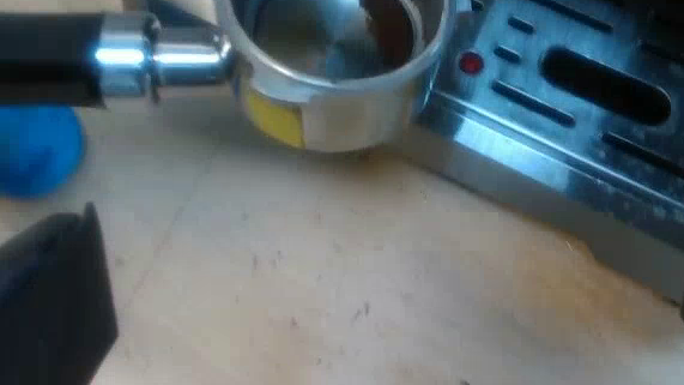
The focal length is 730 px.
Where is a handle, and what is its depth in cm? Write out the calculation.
Location: (48, 55)
Opposite edges: (117, 13), (117, 97)
Apparent size = 97 − 13 = 84 px
Actual size ≈ 2.3 cm
Distance = focal length × actual size ÷ apparent size = 730 × 2.3 ÷ 84 = 20.0 cm
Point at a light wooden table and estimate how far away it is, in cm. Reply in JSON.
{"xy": [359, 290], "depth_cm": 32.6}
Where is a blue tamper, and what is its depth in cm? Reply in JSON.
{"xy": [35, 151], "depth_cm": 32.1}
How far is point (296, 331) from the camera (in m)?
0.319
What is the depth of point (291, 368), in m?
0.313
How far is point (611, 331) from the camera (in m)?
0.323
